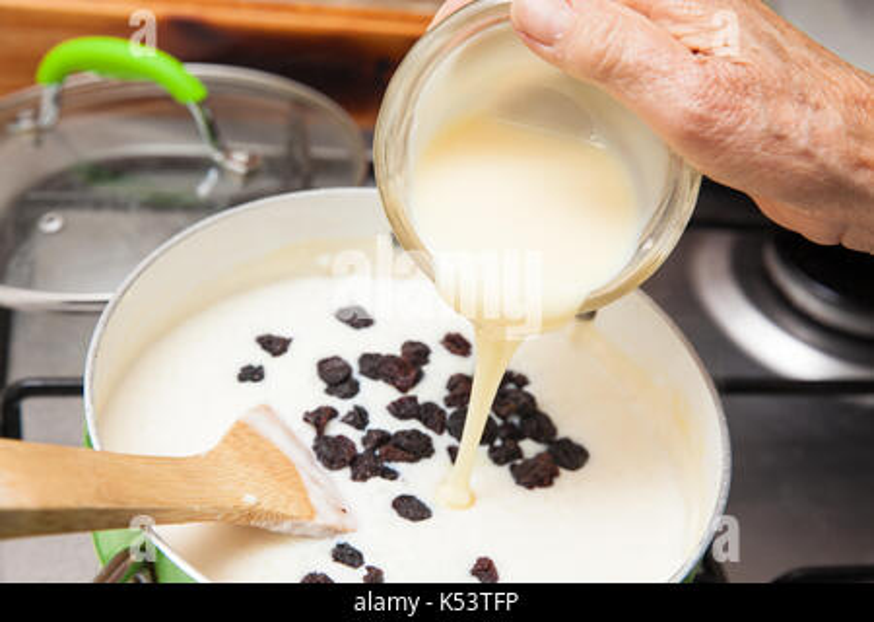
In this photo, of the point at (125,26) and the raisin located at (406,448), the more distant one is the point at (125,26).
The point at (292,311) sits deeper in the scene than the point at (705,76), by 112mm.
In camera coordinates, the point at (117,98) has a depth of 528mm.
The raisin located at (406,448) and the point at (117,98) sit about 210mm from each other.
